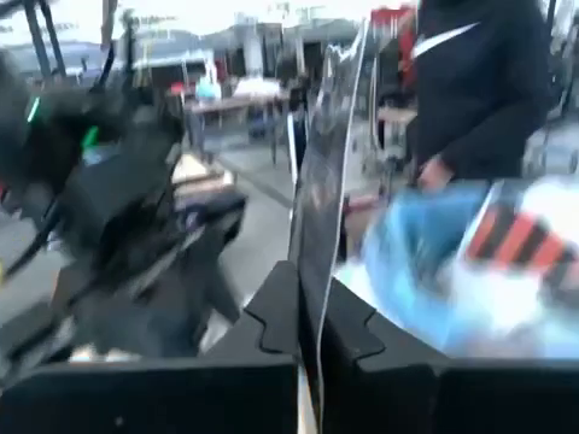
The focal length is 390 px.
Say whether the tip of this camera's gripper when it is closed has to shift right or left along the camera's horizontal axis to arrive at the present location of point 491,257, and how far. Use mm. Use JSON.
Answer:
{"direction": "right", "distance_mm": 159}

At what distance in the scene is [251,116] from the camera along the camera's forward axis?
478.1 cm

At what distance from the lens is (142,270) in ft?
0.800

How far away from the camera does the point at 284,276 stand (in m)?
0.093

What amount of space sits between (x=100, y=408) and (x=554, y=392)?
1.64 inches

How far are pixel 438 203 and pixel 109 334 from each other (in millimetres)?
316

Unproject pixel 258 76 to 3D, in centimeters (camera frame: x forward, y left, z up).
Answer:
(438.2, 35.5, 159.2)

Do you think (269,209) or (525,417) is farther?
(269,209)

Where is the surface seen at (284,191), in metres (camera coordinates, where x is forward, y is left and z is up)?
(3.985, 0.063, 0.265)

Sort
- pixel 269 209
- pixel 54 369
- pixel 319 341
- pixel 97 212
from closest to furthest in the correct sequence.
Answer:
pixel 54 369 → pixel 319 341 → pixel 97 212 → pixel 269 209

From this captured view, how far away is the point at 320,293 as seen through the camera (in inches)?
3.04

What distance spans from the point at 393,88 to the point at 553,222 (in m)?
3.497

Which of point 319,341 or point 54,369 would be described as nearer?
point 54,369

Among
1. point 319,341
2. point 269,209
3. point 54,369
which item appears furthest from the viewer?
point 269,209

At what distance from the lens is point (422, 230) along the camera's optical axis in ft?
1.271

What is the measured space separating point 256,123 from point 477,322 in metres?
4.770

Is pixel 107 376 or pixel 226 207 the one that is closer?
pixel 107 376

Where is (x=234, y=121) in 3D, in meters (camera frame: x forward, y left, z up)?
(4.746, 0.682, 1.179)

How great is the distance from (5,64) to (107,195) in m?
0.100

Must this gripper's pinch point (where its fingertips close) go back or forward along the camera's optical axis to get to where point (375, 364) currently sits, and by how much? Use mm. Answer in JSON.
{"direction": "back", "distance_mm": 52}

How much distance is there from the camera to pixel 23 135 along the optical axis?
0.215 meters

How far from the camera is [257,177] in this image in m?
4.399

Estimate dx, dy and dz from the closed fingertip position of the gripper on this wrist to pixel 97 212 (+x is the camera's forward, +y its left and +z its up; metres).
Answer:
(0.109, 0.115, 0.020)

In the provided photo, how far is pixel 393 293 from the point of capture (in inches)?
9.16

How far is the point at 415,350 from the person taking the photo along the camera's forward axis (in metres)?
0.063

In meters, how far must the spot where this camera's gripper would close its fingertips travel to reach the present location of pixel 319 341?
0.037

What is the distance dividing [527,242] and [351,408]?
0.990 ft
